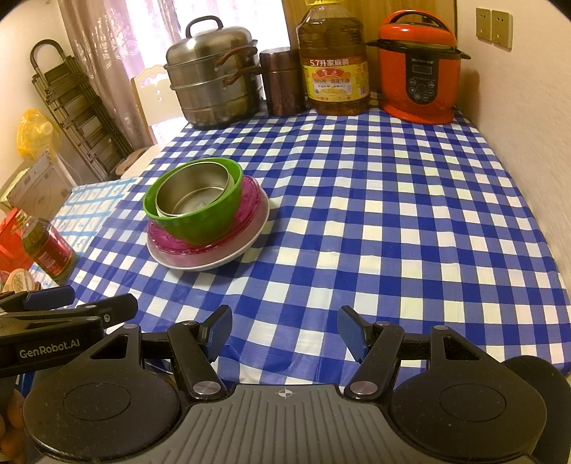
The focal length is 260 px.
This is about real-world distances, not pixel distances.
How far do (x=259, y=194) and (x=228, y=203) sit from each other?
8.0 centimetres

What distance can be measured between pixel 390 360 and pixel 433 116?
26.86 inches

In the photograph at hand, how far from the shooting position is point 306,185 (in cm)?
46.3

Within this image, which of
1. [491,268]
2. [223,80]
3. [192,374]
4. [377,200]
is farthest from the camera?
[223,80]

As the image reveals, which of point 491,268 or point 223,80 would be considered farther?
point 223,80

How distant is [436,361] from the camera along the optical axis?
0.062 meters

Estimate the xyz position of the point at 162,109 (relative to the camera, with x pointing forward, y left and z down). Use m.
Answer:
(1.422, 0.790, -0.885)

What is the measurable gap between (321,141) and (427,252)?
14.00 inches

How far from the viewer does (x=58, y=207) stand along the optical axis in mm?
1242

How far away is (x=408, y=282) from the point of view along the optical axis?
1.002ft

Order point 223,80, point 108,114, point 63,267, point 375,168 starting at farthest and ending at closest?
point 108,114, point 63,267, point 223,80, point 375,168

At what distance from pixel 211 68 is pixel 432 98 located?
557 mm

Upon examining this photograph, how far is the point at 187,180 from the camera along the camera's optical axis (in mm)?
400

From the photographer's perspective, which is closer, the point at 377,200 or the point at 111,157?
the point at 377,200

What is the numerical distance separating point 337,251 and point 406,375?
0.191 m

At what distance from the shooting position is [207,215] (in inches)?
12.51

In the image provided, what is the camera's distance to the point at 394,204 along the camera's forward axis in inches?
15.63

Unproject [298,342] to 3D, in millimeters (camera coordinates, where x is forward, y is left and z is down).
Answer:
(284, -15, 106)

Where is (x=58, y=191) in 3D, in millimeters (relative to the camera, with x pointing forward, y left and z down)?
(1232, 1459, -356)

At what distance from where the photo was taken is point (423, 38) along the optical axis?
39.6 centimetres

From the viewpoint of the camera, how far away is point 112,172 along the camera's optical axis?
192.6 centimetres

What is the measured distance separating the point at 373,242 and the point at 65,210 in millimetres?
1704

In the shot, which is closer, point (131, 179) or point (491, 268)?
point (491, 268)
